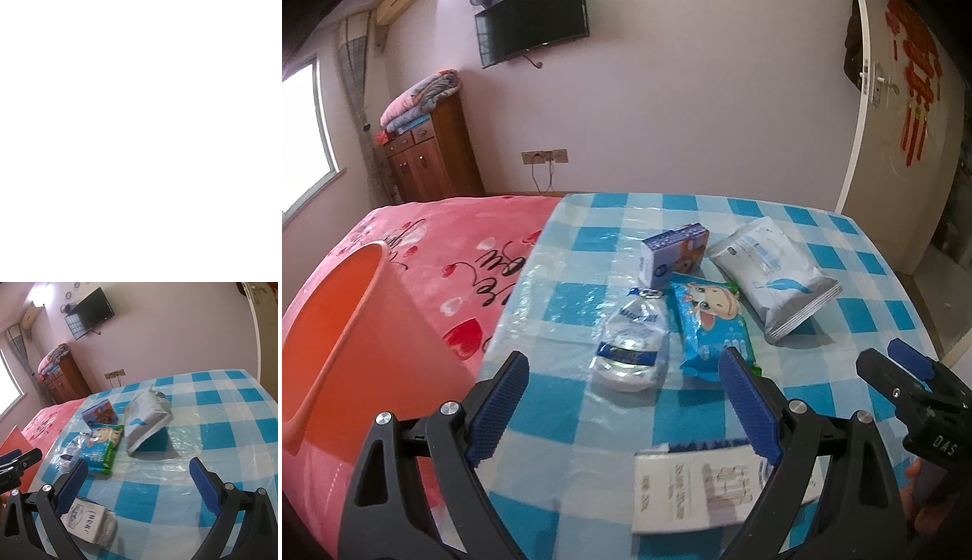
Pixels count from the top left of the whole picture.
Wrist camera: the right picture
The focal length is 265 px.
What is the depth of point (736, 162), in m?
1.202
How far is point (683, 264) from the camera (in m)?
0.265
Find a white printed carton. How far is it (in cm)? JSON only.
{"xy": [707, 487], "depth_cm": 11.4}
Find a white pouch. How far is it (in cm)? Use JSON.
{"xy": [774, 280], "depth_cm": 23.0}
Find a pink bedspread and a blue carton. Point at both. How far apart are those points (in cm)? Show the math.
Pink bedspread: pixel (424, 242), depth ≈ 58.8 cm
Blue carton: pixel (673, 254), depth ≈ 24.8 cm
Difference in the image plane ≈ 61.3 cm
Depth difference = 58.8 − 24.8 = 34.0 cm
Straight-line distance = √(difference in the image plane² + depth difference²) = √(61.3² + 34.0²) = 70.1 cm
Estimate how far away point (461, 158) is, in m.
1.497
